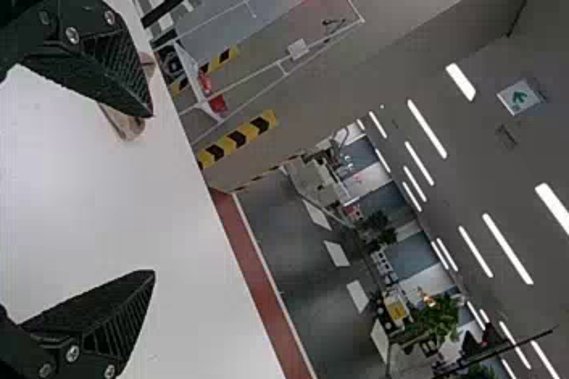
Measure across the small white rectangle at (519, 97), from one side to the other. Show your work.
Actual span ≈ 22.3 cm
Edges: (513, 84), (525, 109)
Apparent span = √((525 - 513)² + (109 - 84)²) = 28 px
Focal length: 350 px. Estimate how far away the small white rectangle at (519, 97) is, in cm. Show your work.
Distance from the camera = focal length × actual span / apparent span = 350 × 22.3 / 28 = 278.8 cm
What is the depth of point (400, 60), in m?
2.45
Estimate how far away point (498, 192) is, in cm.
477.2
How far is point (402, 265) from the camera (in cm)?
1328.9
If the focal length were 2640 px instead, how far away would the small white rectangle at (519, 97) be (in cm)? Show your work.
Distance from the camera = focal length × actual span / apparent span = 2640 × 22.3 / 28 = 2102.6 cm
